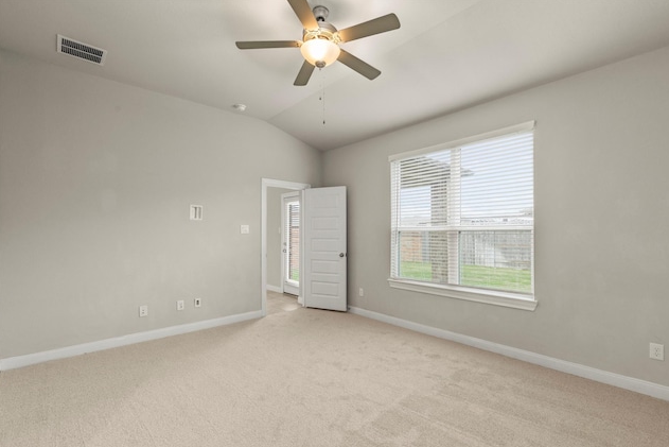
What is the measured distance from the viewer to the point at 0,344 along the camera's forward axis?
9.96 ft

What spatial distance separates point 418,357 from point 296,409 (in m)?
1.51

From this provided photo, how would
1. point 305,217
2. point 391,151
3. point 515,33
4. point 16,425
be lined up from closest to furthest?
point 16,425 → point 515,33 → point 391,151 → point 305,217

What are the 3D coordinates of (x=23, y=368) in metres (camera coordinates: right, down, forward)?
(-2.92, 1.36, 3.06)

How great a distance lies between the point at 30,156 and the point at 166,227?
1.44 meters

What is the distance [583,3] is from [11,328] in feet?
18.1

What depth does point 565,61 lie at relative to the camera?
2823mm

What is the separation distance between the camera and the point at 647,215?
8.61ft

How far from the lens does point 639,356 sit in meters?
2.65

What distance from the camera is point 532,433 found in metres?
2.10

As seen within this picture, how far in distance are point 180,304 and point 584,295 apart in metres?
4.42

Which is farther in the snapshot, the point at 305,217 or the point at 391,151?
the point at 305,217

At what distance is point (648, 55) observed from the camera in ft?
8.58

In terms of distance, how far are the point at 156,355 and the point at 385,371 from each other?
2.37 m

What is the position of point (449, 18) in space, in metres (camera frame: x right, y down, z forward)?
(0.92, -1.65, 2.61)

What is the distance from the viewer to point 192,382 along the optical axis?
280 centimetres

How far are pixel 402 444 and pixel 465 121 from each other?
10.9ft

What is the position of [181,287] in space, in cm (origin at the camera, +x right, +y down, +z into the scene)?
(-196, 82, 418)

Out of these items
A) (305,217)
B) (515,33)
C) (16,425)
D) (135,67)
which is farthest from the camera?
(305,217)

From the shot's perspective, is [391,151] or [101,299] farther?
[391,151]

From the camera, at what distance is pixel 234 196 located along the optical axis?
4.69m

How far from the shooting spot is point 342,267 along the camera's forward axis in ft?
17.2

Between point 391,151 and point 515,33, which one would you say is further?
point 391,151
